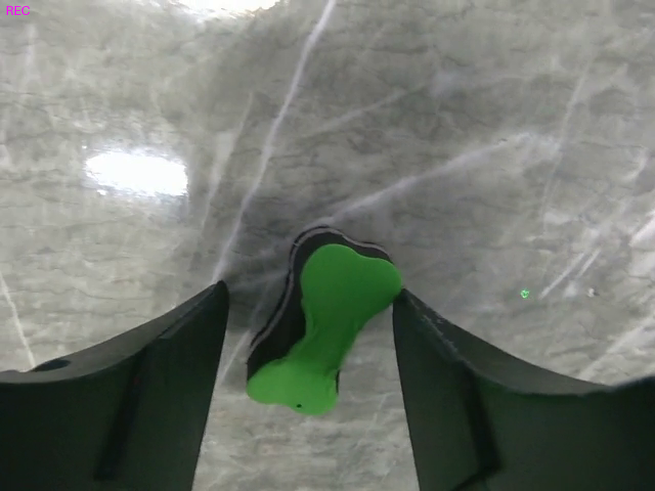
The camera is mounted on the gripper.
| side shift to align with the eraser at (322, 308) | Right by 0.5 cm. |
